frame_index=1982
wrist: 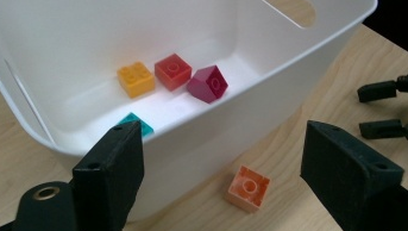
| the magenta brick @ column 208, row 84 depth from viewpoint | 29 cm |
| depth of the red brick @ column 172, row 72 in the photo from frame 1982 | 30 cm |
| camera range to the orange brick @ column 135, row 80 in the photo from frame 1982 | 28 cm |
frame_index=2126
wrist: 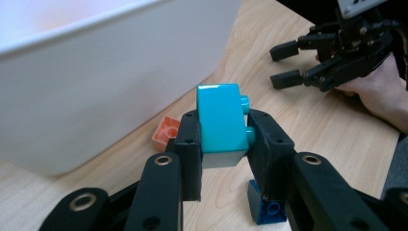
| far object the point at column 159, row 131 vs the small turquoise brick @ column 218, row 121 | the point at column 159, row 131 |
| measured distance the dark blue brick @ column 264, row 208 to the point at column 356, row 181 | 14 cm |
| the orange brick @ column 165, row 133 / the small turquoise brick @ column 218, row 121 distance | 13 cm |
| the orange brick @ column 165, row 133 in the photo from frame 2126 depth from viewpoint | 22 cm |
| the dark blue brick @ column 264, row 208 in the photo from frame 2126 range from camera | 19 cm |
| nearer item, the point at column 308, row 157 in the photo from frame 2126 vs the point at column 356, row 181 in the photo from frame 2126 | the point at column 308, row 157 in the photo from frame 2126 |
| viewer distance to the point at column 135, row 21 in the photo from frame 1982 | 28 cm |
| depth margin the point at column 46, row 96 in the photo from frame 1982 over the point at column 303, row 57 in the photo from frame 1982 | 10 cm |
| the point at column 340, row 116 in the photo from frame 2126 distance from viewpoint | 30 cm |
